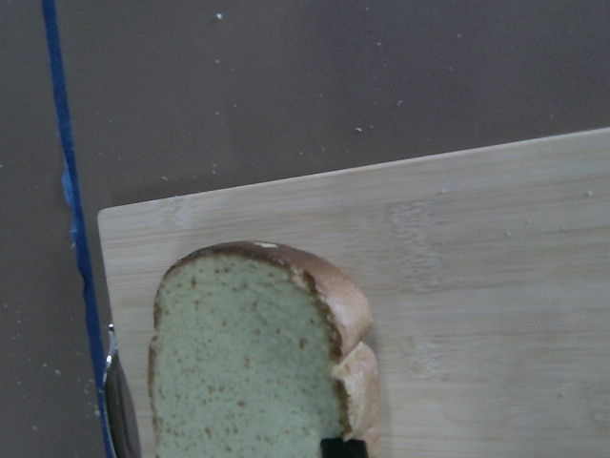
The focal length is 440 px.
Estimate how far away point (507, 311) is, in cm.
17.6
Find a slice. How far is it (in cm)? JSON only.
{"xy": [263, 369], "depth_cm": 15.7}
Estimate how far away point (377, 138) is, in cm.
20.2
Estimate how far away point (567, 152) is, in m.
0.17
